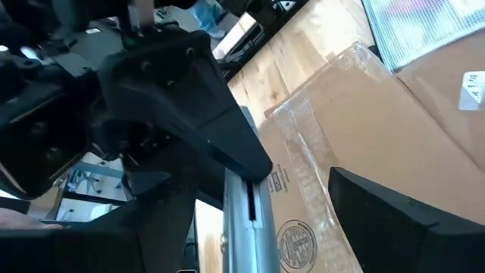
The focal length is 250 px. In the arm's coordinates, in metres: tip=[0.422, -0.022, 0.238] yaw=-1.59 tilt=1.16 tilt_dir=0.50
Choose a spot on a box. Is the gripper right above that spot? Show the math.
Box: at (352, 123)
Where the gripper would land: (265, 176)
Offset right in the picture ≈ -0.005 m (as if seen from straight overhead; perspective puts the point's pixel right of the landing spot)
Offset up in the picture ≈ 0.092 m
Picture right, in the arm's axes = (cos(yaw), sin(yaw)) = (cos(-1.59), sin(-1.59)) = (-0.019, -1.000)
Picture up, in the arm's axes = (-sin(yaw), cos(yaw)) = (1.000, -0.019)
Move = offset right × picture right + offset up × picture up = -0.005 × (-0.019, -1.000) + 0.092 × (1.000, -0.019) = (0.092, 0.003) m
New position = tip + move = (0.422, -0.022) + (0.092, 0.003) = (0.514, -0.019) m
Length of the move = √(0.092² + 0.003²) = 0.092 m
Lined up (within 0.02 m)? 0.092 ≥ 0.02, so no
